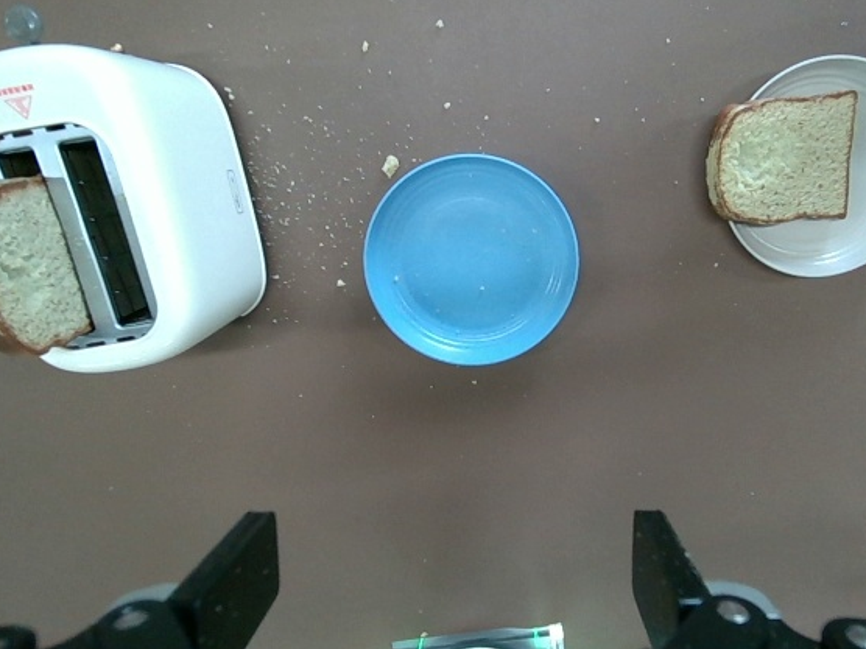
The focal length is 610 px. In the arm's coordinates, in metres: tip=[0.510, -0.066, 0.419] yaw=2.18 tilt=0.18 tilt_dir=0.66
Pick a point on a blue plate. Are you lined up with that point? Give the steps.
Blue plate: pixel (471, 262)
Spot straight below the gripper: (479, 243)
Error right in the picture ≈ -0.009 m
Error up in the picture ≈ -0.018 m
Picture right, in the arm's axes = (cos(yaw), sin(yaw)) = (cos(2.18), sin(2.18)) = (-0.572, 0.820)
Picture up, in the arm's axes = (-sin(yaw), cos(yaw)) = (-0.820, -0.572)
Move = error right * picture right + error up * picture up = -0.009 * (-0.572, 0.820) + (-0.018) * (-0.820, -0.572) = (0.020, 0.003) m
New position = tip + move = (0.510, -0.066) + (0.020, 0.003) = (0.530, -0.063) m
Length of the move = sqrt(0.020^2 + 0.003^2) = 0.02022 m
Lined up (within 0.02 m)? 0.02022 >= 0.02, so no
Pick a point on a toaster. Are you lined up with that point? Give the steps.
Toaster: pixel (128, 137)
Spot straight below the gripper: (479, 243)
Error right in the picture ≈ -0.226 m
Error up in the picture ≈ 0.105 m
Picture right, in the arm's axes = (cos(yaw), sin(yaw)) = (cos(2.18), sin(2.18)) = (-0.572, 0.820)
Picture up, in the arm's axes = (-sin(yaw), cos(yaw)) = (-0.820, -0.572)
Move = error right * picture right + error up * picture up = -0.226 * (-0.572, 0.820) + 0.105 * (-0.820, -0.572) = (0.043, -0.245) m
New position = tip + move = (0.510, -0.066) + (0.043, -0.245) = (0.553, -0.311) m
Length of the move = sqrt(0.043^2 + (-0.245)^2) = 0.249 m
Lined up (within 0.02 m)? 0.249 >= 0.02, so no
